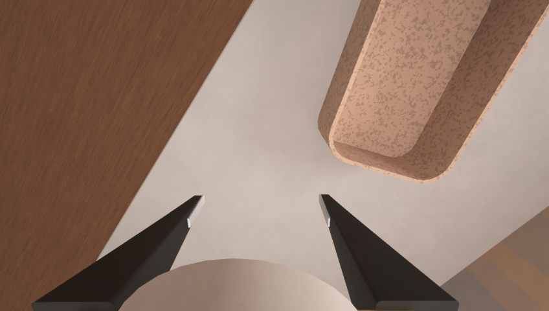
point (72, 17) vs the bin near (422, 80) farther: point (72, 17)
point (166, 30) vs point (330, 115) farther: point (166, 30)
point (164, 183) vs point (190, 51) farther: point (190, 51)
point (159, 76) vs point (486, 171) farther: point (159, 76)
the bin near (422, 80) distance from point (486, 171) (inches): 7.3
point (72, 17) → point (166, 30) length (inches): 17.5
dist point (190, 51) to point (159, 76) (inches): 8.3
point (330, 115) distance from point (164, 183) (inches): 10.9
